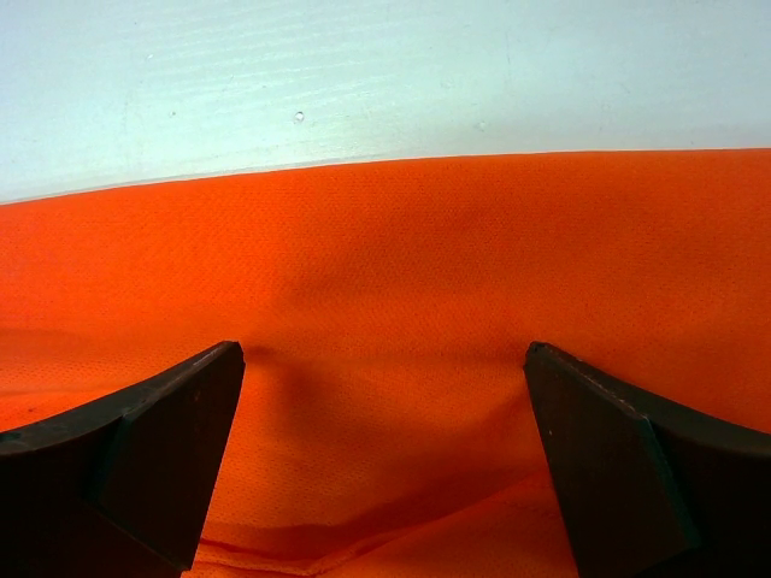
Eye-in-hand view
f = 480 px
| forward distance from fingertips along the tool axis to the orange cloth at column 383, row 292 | 17 mm |
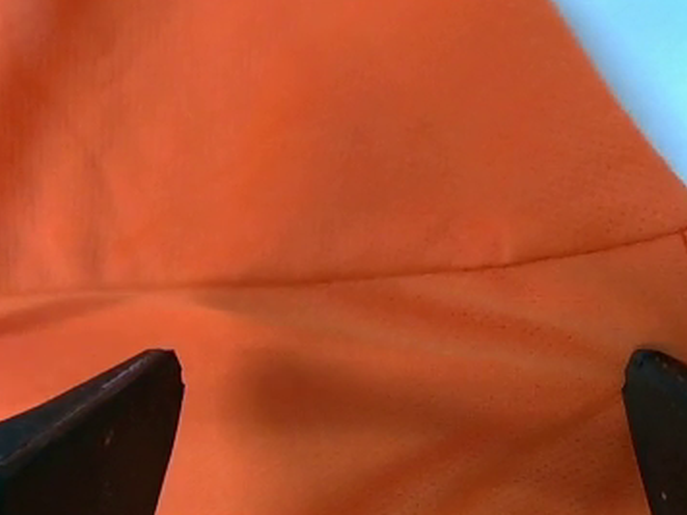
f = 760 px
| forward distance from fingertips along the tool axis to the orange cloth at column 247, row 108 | 46 mm |
